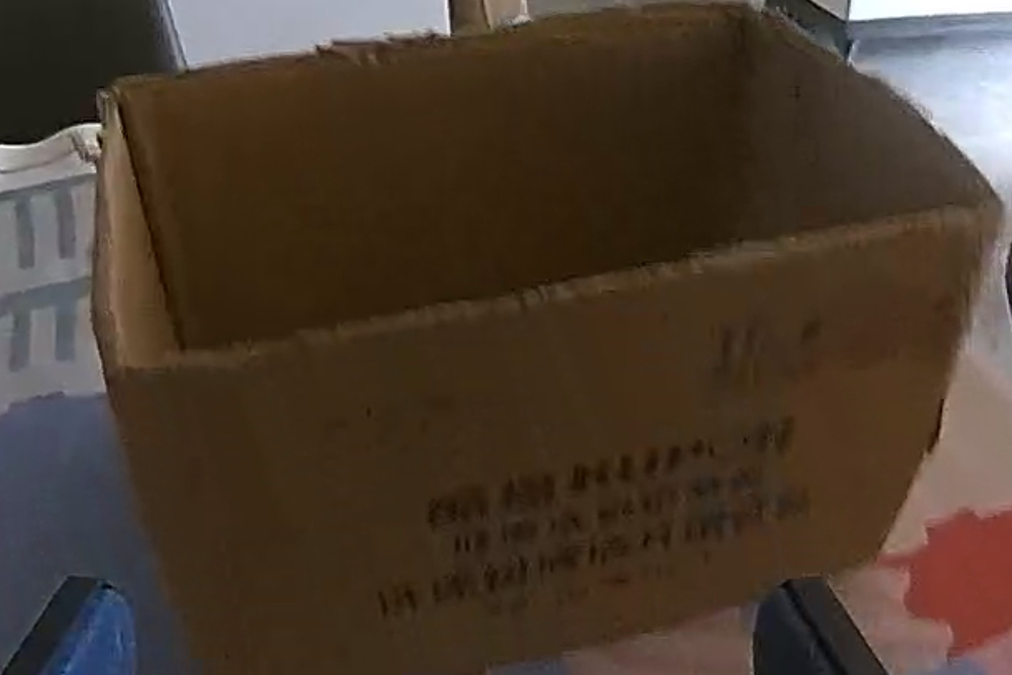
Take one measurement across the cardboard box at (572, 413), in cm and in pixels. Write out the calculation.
True span ~ 19.9 cm
Opposite edges: (502, 30), (613, 637)
Span in pixels = sqrt((613 - 502)**2 + (637 - 30)**2) = 617 px
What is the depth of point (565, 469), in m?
0.250
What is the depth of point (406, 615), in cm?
27.4
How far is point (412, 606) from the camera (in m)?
0.271
